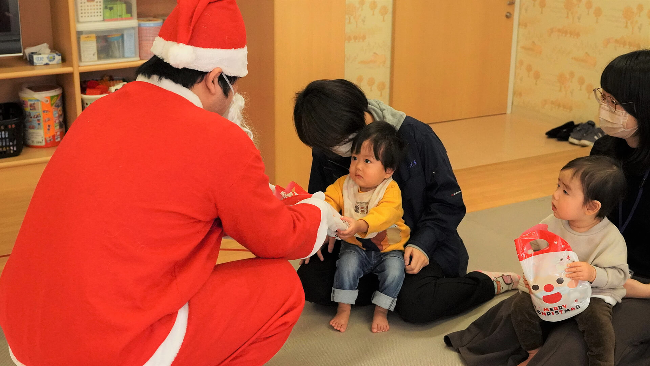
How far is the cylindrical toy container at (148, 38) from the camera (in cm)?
295.7
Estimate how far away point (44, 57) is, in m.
2.752
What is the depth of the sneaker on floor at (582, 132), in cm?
449.2
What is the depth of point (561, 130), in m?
4.641
